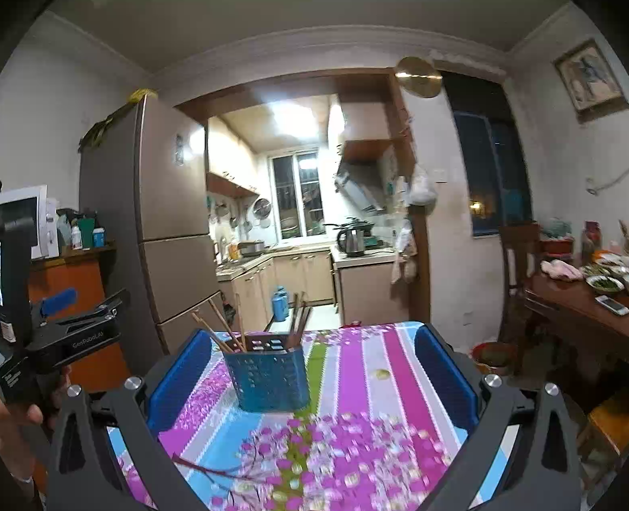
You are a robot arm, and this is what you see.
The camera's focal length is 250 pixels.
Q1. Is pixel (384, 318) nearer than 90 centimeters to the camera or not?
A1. no

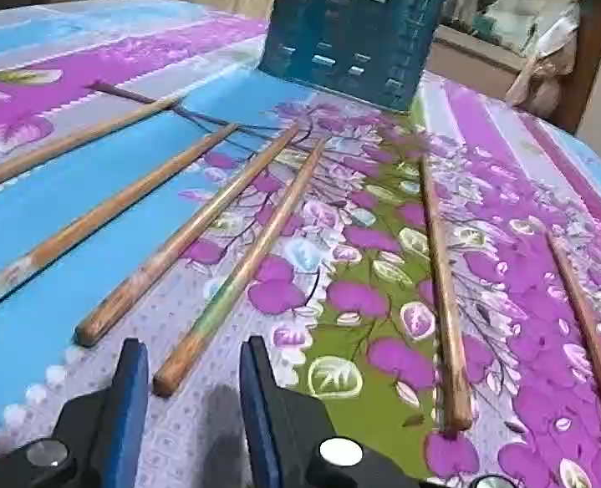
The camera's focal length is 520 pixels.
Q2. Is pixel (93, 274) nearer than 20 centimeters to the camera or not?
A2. yes

